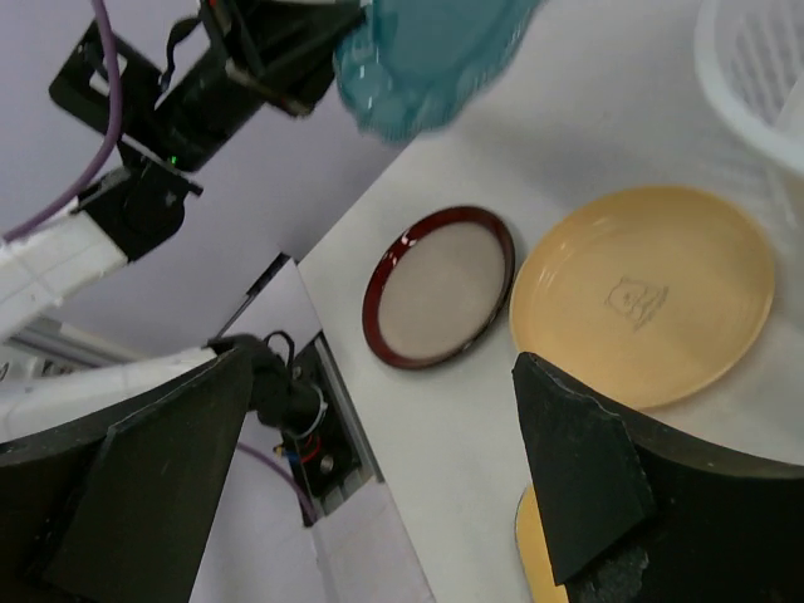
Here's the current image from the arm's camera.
how far ahead of the gripper tips is the orange-yellow plate located at <647, 295> along its axis
(Unit: centimetres) A rough figure will do. 18 cm
How far would the fingers have to move in a straight line to touch the brown-rimmed plate located at <440, 288>? (Unit: centimetres) A rough figure will do. 41 cm
L/R offset to the orange-yellow plate located at <647, 295> from the tips? (Unit: centimetres) A rough figure will do. Right 21 cm
